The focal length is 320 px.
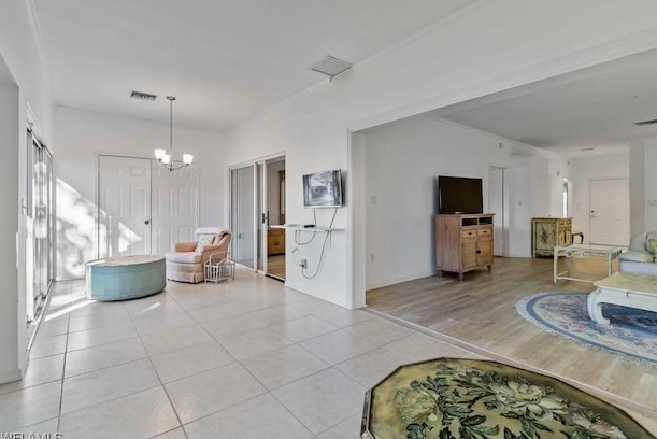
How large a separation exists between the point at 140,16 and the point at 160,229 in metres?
4.41

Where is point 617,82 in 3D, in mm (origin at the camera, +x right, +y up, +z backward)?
(3738, 1771, -4084)

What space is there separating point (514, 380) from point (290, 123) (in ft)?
14.0

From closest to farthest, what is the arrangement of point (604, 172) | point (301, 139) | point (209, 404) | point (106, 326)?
point (209, 404)
point (106, 326)
point (301, 139)
point (604, 172)

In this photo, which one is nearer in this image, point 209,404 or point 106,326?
point 209,404

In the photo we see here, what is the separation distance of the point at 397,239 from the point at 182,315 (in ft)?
10.8

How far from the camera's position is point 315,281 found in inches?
177

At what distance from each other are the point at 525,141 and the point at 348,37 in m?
6.43

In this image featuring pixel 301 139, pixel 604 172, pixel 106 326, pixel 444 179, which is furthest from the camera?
pixel 604 172

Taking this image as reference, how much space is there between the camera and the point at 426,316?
357 centimetres

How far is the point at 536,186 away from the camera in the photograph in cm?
779

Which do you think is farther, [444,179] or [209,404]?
[444,179]

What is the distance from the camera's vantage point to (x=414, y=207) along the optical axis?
5.46 metres

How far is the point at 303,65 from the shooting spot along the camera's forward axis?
3.82 meters

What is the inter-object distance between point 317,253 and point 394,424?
3.03 m

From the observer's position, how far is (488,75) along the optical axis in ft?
8.42

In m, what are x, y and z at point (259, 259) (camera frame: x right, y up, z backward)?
(-1.38, -0.81, -6.43)

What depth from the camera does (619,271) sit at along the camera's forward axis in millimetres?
4153

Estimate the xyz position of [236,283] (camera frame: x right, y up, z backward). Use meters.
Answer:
(-1.52, -1.05, -5.25)

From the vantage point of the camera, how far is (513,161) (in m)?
7.69

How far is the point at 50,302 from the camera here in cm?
416

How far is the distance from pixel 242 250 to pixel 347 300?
3.91 meters
